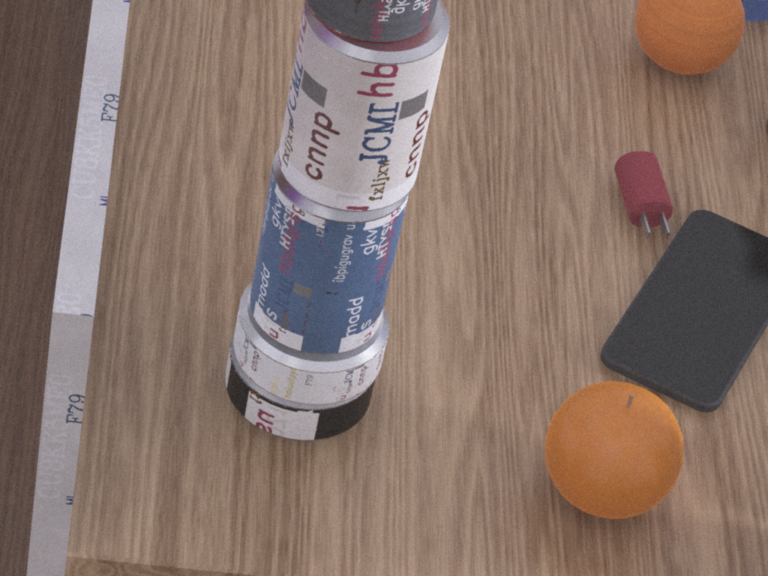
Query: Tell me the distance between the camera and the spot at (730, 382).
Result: 1.60 m.
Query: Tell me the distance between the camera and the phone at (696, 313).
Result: 1.64 m.
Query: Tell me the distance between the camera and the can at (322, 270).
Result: 1.42 m.
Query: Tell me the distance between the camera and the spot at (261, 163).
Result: 1.68 m.
